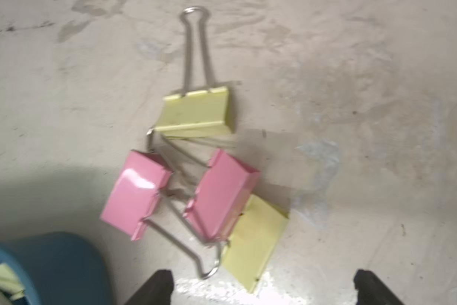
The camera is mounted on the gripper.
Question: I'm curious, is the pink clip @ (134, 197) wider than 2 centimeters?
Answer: yes

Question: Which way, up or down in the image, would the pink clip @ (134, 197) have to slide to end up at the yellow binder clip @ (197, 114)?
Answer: up

